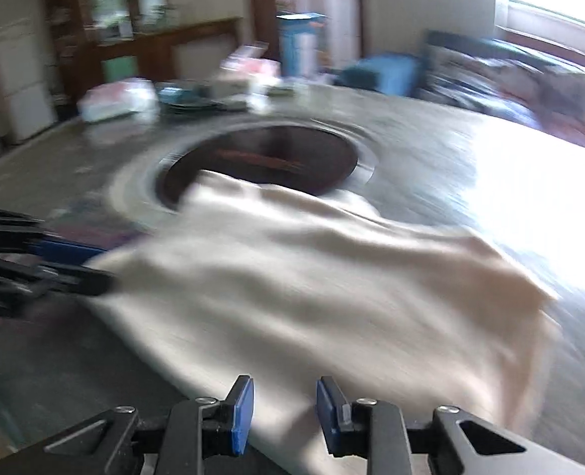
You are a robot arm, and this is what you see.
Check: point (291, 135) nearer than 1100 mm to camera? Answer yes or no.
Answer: Yes.
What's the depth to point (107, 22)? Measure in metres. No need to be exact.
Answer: Looks like 3.60 m.
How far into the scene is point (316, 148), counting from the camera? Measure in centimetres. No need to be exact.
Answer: About 44 cm.
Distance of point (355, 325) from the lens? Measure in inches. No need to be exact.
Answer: It's 7 in away.
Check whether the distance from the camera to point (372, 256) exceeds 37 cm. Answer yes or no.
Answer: No.
